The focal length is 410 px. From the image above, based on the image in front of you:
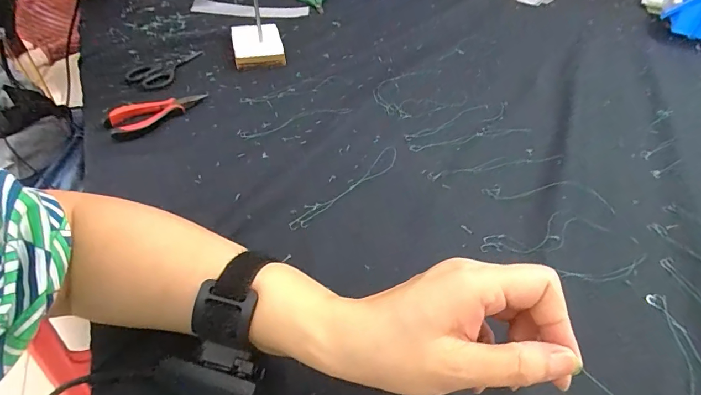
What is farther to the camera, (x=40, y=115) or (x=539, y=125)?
(x=40, y=115)

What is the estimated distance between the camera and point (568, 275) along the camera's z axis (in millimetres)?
344

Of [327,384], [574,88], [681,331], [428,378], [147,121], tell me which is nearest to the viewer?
[428,378]

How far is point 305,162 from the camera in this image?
439 millimetres

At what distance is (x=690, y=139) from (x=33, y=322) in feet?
2.170

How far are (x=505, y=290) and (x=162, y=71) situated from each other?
1.720ft

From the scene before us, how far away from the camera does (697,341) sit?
31.8cm

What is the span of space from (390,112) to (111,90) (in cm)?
35.8

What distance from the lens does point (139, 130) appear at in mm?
460

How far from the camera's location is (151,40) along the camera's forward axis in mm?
600

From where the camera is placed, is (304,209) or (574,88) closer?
(304,209)

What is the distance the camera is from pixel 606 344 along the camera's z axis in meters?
0.309

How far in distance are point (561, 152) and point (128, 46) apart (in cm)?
60.6

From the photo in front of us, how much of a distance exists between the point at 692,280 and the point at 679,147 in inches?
7.95

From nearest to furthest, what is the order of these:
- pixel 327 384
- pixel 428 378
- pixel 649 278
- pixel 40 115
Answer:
pixel 428 378 → pixel 327 384 → pixel 649 278 → pixel 40 115

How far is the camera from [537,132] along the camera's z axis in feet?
1.649

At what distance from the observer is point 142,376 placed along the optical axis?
26.8 centimetres

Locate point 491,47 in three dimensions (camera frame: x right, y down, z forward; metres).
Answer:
(0.230, -0.244, 0.661)

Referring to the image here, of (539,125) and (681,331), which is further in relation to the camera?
(539,125)

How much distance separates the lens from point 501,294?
0.202m

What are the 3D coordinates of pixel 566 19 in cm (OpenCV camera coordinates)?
(40.3, -33.3, 75.9)

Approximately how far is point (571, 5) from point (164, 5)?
2.492ft

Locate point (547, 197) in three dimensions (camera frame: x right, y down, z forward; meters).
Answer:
(0.200, 0.000, 0.413)
